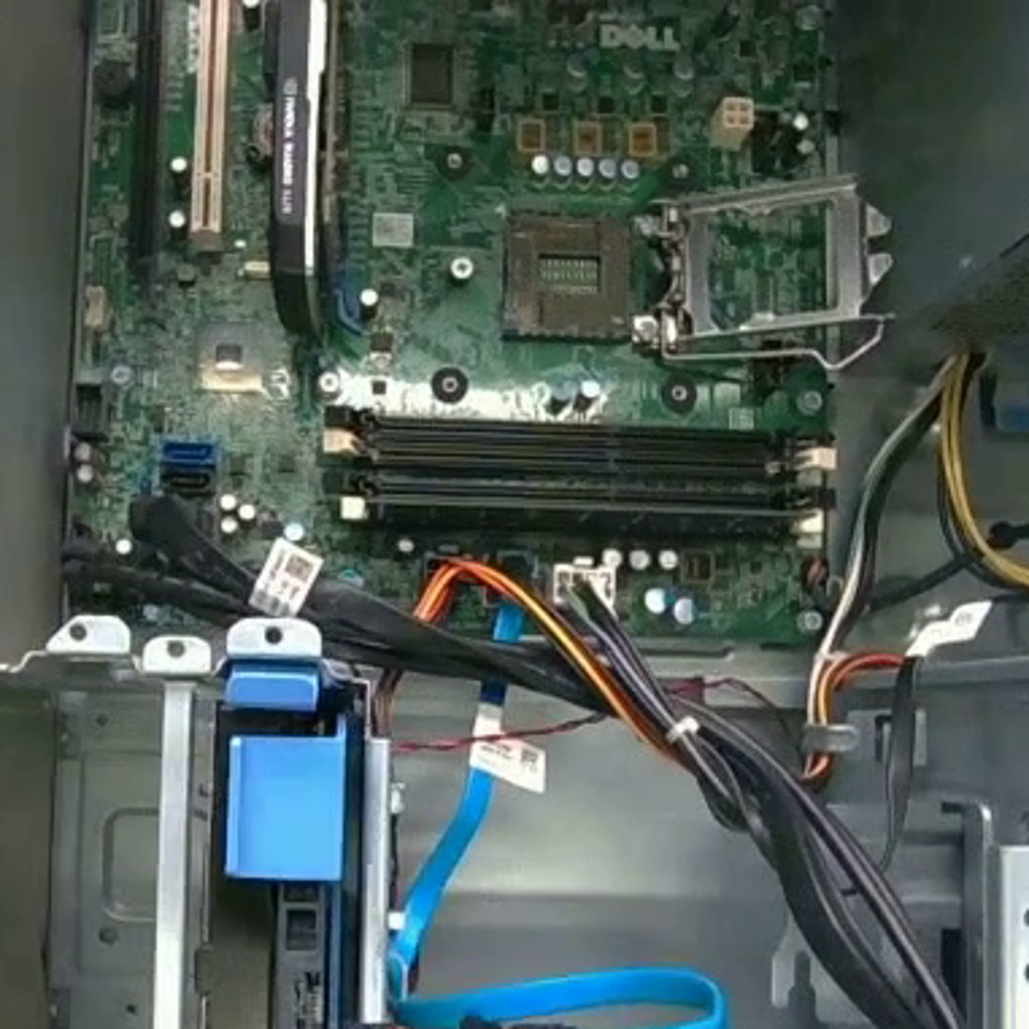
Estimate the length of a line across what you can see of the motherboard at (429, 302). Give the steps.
Real span: about 23.9 cm
Edge pixels: (82, 282), (840, 326)
Span in pixels = sqrt((840 - 82)^2 + (326 - 282)^2) = 759 px
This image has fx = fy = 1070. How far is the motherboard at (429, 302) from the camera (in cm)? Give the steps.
Depth = focal length * real span / span in pixels = 1070 * 23.9 / 759 = 33.7 cm
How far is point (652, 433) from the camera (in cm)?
33.9
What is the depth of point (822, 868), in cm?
25.1
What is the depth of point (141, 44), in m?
0.344
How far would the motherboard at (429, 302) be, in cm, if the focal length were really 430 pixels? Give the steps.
Depth = focal length * real span / span in pixels = 430 * 23.9 / 759 = 13.5 cm
